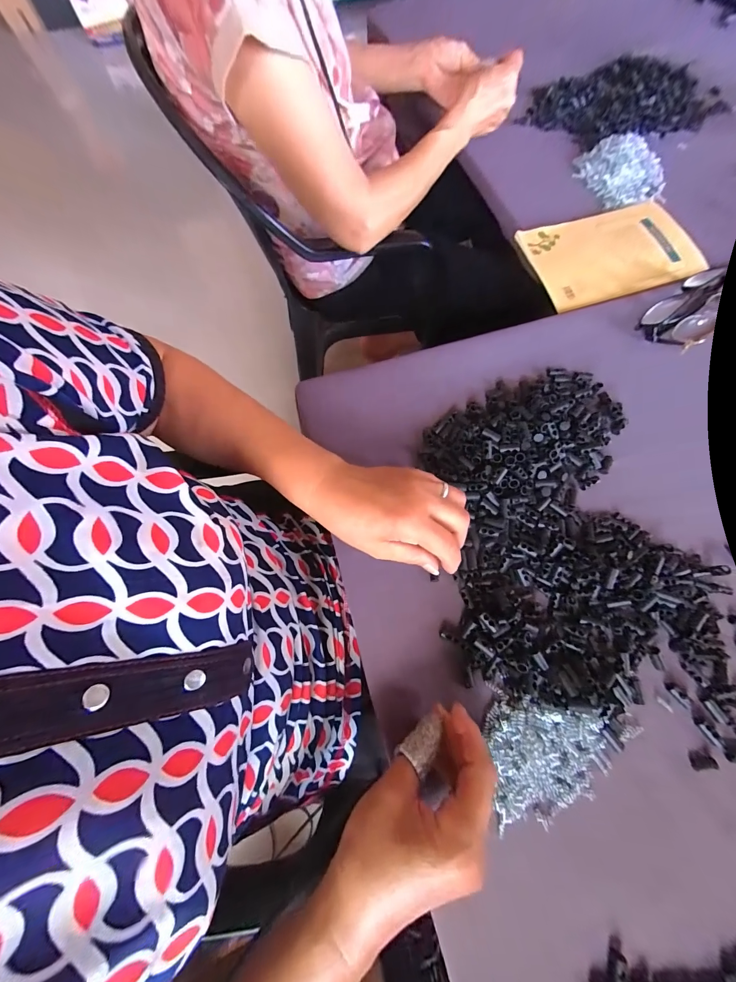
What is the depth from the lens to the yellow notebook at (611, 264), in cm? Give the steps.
Opposite edges: (534, 274), (688, 235)
True size across the view: about 21.1 cm
Apparent size = sqrt((688 - 534)^2 + (274 - 235)^2) = 159 px
Focal length: about 340 px
Depth = focal length * true size / apparent size = 340 * 21.1 / 159 = 45.1 cm
